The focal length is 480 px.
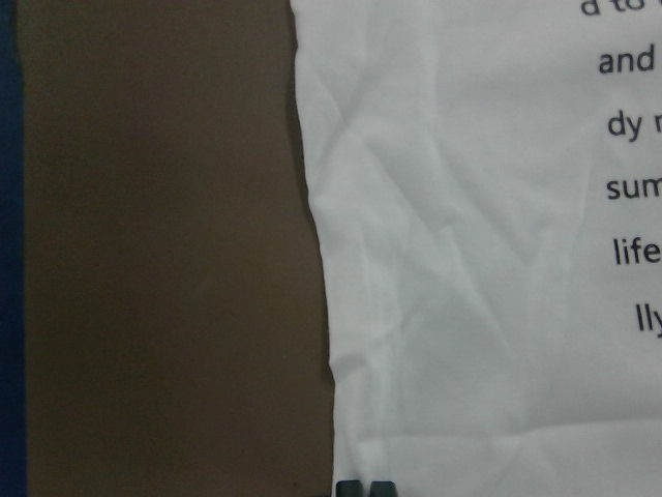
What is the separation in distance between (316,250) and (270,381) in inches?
1.84

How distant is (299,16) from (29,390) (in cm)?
16.0

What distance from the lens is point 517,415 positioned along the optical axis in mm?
159

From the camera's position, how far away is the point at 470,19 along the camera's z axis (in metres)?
0.171

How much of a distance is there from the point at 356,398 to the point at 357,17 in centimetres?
13.3

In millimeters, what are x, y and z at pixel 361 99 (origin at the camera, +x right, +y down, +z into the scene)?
(10, -53, 168)

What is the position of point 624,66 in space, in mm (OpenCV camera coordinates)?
(103, -65, 168)

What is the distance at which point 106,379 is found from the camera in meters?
0.162

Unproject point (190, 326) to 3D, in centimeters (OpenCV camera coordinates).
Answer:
(-4.8, 2.6, 16.3)

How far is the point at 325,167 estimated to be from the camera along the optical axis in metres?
0.167

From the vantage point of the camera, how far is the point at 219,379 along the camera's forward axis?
16.2 centimetres

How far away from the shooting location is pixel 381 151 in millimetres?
166

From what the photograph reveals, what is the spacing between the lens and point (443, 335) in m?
0.161

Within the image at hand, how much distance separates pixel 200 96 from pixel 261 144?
0.092 feet

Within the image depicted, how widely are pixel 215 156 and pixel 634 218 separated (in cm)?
14.5

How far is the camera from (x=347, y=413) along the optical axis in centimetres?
15.9

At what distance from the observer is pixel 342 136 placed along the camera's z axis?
167 mm
